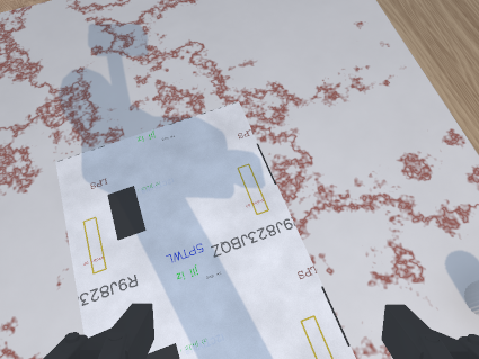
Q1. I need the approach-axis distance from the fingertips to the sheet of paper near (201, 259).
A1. 17.5 cm

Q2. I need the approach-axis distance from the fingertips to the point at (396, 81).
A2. 28.9 cm

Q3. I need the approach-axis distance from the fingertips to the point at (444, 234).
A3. 17.6 cm

